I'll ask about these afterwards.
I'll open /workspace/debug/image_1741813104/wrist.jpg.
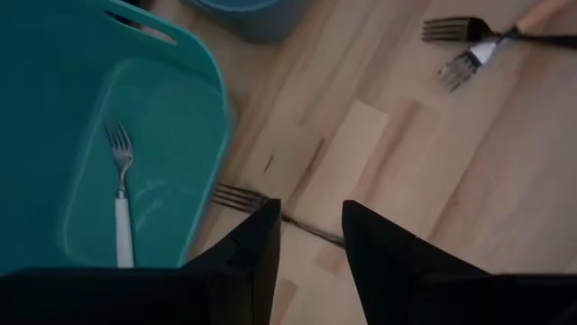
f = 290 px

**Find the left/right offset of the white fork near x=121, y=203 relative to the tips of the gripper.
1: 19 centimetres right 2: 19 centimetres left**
2: 19 centimetres left

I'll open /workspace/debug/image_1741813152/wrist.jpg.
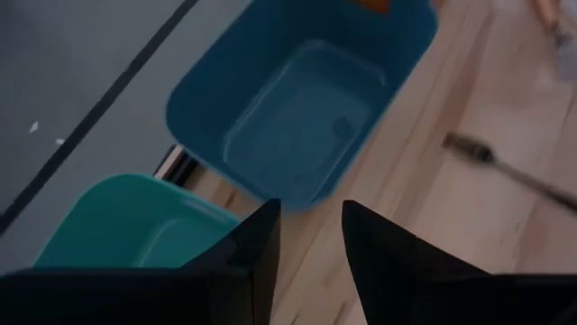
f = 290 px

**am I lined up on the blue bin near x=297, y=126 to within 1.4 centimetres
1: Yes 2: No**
2: No

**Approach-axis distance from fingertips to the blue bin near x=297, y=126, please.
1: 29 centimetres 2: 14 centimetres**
1: 29 centimetres

